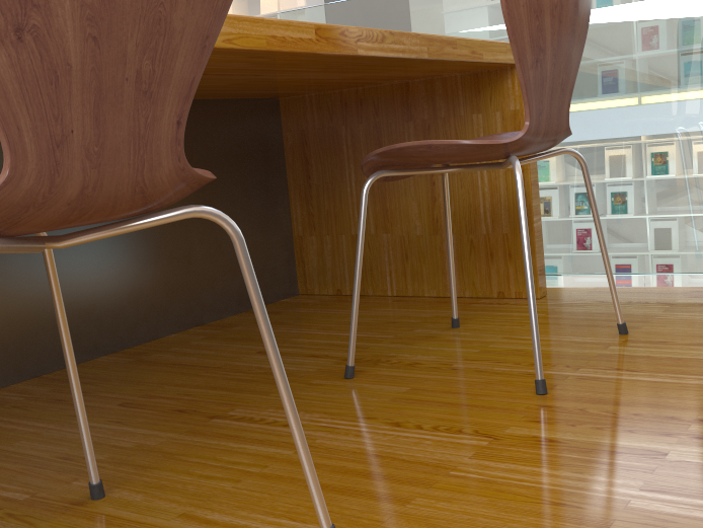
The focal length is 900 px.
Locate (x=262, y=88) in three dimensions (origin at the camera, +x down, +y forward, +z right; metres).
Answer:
(-0.41, 2.07, -0.21)

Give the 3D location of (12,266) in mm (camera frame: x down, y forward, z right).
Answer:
(4, 1792, -675)

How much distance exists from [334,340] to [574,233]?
2.29 ft

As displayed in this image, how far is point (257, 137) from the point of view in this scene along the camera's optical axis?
2.41 meters

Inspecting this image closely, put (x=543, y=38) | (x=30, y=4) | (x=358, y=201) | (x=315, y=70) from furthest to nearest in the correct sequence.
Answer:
(x=358, y=201) → (x=315, y=70) → (x=543, y=38) → (x=30, y=4)

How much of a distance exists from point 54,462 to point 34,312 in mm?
616

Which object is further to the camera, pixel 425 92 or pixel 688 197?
pixel 425 92

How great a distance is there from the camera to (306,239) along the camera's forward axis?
8.25ft

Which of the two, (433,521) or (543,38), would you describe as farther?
(543,38)

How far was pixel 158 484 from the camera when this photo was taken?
45.7 inches

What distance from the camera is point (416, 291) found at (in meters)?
2.34

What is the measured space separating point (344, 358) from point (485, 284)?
0.60 metres

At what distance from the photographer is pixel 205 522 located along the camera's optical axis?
1.03 m

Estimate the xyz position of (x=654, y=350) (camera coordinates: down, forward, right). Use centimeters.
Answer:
(15, 159, 53)

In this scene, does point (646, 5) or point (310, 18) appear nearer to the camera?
point (646, 5)

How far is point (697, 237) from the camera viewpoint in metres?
2.08

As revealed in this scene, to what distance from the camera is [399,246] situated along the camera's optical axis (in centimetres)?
235

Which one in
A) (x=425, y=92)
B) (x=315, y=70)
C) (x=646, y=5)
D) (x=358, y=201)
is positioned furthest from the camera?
(x=358, y=201)

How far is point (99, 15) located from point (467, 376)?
39.4 inches

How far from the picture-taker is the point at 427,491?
1.06 metres

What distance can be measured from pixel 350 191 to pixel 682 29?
908 millimetres

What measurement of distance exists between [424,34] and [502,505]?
3.27ft

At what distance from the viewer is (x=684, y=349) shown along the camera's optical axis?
1575mm
